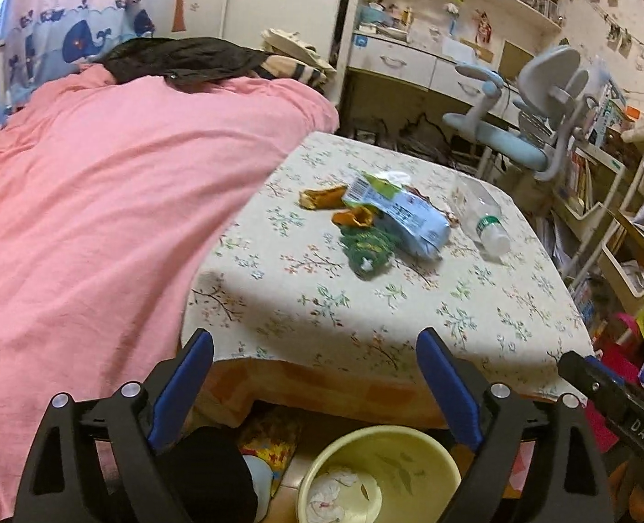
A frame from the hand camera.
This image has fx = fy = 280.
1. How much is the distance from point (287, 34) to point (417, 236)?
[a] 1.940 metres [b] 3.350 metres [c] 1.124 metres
[c] 1.124 metres
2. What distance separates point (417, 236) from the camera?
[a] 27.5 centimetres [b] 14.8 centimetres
[a] 27.5 centimetres
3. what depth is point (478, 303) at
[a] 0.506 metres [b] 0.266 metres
[b] 0.266 metres
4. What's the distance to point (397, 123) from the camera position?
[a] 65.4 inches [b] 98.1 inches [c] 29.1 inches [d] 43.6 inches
[a] 65.4 inches
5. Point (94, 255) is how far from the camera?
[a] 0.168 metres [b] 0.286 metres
[a] 0.168 metres
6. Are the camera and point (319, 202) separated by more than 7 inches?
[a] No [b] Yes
[b] Yes
